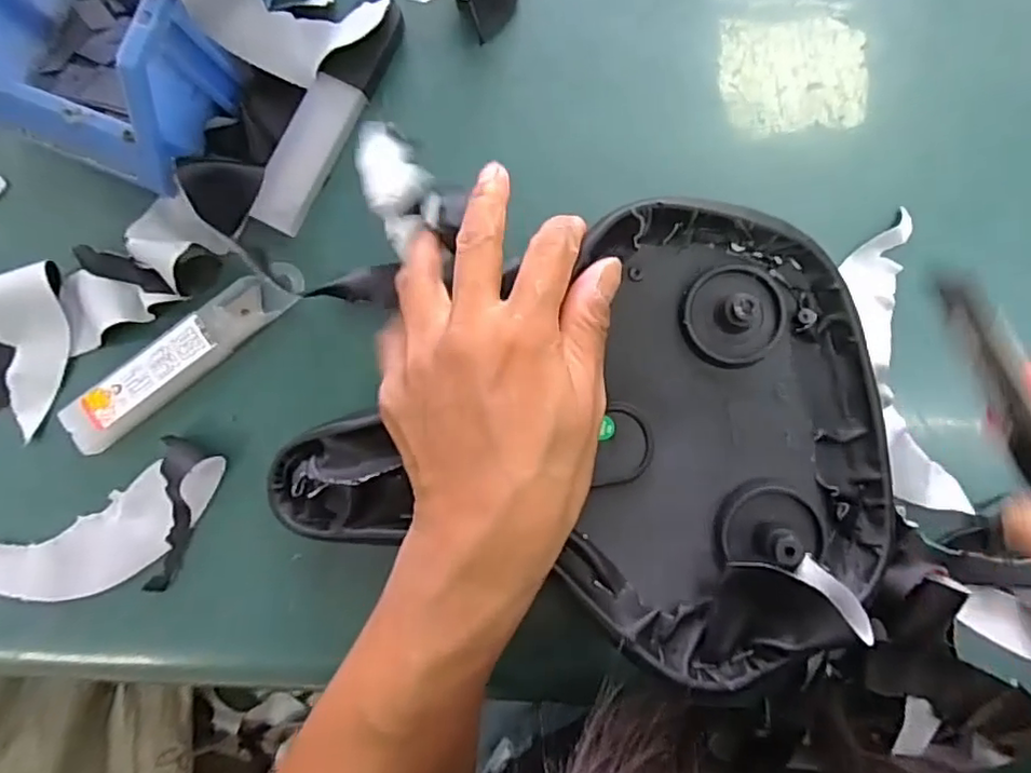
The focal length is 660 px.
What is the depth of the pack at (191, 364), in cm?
31.5
